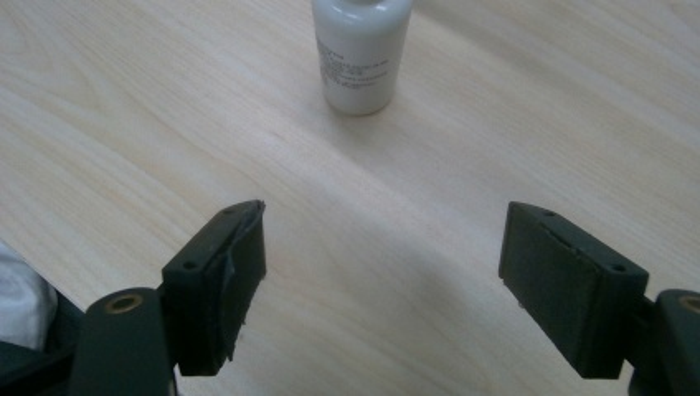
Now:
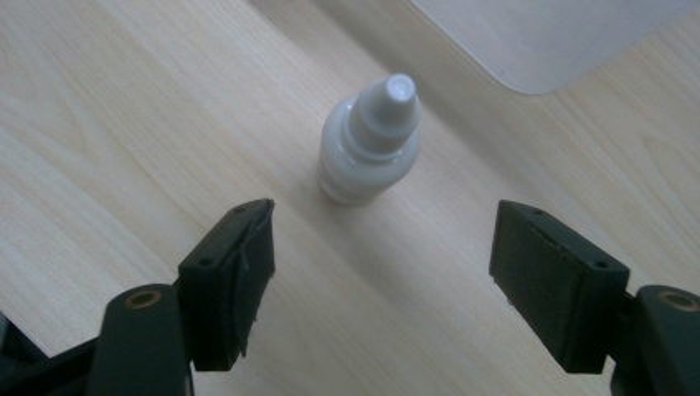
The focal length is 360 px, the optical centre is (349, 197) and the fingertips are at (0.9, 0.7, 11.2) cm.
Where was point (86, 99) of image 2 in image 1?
[96, 62]
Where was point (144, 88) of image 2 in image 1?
[148, 43]
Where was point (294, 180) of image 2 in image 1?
[301, 101]
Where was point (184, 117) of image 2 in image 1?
[186, 63]
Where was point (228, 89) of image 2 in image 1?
[225, 31]
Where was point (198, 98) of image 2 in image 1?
[198, 43]
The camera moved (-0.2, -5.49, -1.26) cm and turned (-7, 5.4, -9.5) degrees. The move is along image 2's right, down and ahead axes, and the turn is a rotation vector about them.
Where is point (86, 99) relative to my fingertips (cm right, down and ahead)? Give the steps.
Match in image 1: (96, 62)
Lens distortion: small
With the camera's turn undone = (96, 62) rotated by (7, -5.4, 9.5) degrees = (56, -54)
Disparity in y = -54 - 99 = -153 px
Pixels from centre = -54 - 197 = -251 px
Depth = (focal length · move down - pixels from centre · move ahead) / disparity = (360 · (-5.49) - (-251) · (-1.26)) / (-153) = (-1976.4 - 316.26) / (-153) = -2292.66 / (-153) = 15.0 cm
Right of the camera = (x - centre x) · depth / focal length = (86 - 349) · 15.0 / 360 = -11.0 cm
Down from the camera = (y - centre y) · depth / focal length = (99 - 197) · 15.0 / 360 = -4.1 cm
Offset = (right, down, depth) - fingertips = (-11.0, -4.1, 15.0) - (0.9, 0.7, 11.2) = (-11.9, -4.8, 3.8) cm
Would the fingertips close on that exact spot? no
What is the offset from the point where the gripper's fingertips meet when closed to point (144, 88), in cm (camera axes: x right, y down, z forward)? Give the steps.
Match in image 1: (148, 43)
Lens distortion: small
With the camera's turn undone = (148, 43) rotated by (7, -5.4, 9.5) degrees = (121, -63)
Disparity in y = -63 - 88 = -151 px
Pixels from centre = -63 - 197 = -260 px
Depth = (focal length · move down - pixels from centre · move ahead) / disparity = (360 · (-5.49) - (-260) · (-1.26)) / (-151) = (-1976.4 - 327.6) / (-151) = -2304 / (-151) = 15.3 cm
Right of the camera = (x - centre x) · depth / focal length = (144 - 349) · 15.3 / 360 = -8.7 cm
Down from the camera = (y - centre y) · depth / focal length = (88 - 197) · 15.3 / 360 = -4.6 cm
Offset = (right, down, depth) - fingertips = (-8.7, -4.6, 15.3) - (0.9, 0.7, 11.2) = (-9.6, -5.3, 4.1) cm
Would the fingertips close on that exact spot? no
